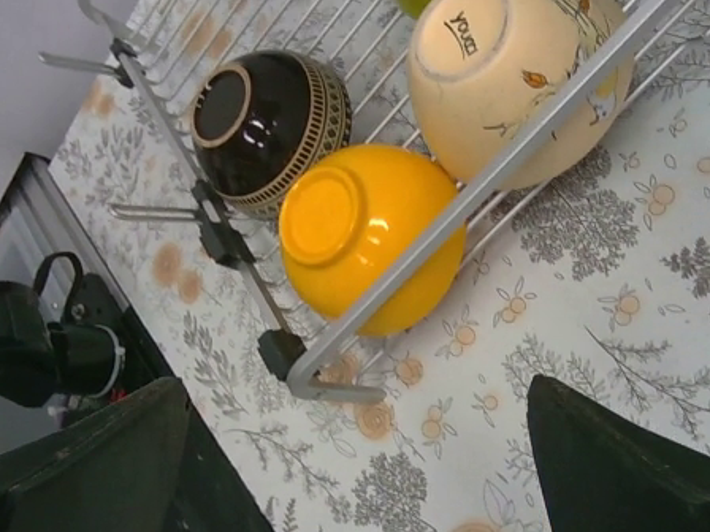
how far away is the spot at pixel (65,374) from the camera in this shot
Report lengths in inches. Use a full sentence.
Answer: The spot at pixel (65,374) has a depth from the camera of 19.8 in.
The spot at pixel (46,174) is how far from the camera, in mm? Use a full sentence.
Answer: The depth of the spot at pixel (46,174) is 709 mm.
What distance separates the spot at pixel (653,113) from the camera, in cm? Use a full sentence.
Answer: Relative to the camera, the spot at pixel (653,113) sits at a depth of 33.6 cm.
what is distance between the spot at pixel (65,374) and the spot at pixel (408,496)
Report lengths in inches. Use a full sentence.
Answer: As the crow flies, the spot at pixel (65,374) to the spot at pixel (408,496) is 11.9 in.
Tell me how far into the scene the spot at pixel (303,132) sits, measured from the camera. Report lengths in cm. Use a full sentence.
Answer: Relative to the camera, the spot at pixel (303,132) sits at a depth of 37.5 cm.
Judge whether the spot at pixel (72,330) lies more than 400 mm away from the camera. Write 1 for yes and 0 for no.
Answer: 1
